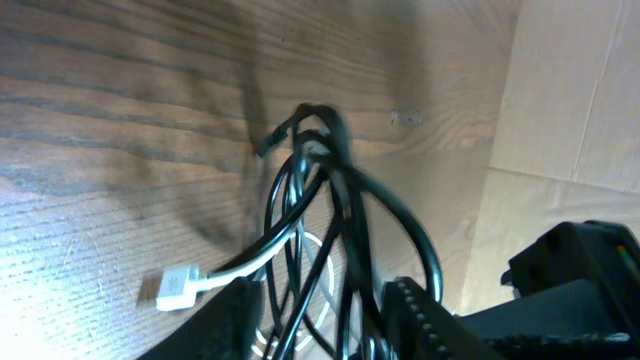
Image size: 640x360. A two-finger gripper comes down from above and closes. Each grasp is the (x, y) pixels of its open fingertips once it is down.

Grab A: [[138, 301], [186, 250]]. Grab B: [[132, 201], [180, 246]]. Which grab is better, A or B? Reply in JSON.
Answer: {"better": "A", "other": "finger_hits_object"}

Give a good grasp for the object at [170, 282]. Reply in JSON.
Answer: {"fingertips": [[85, 289], [218, 261]]}

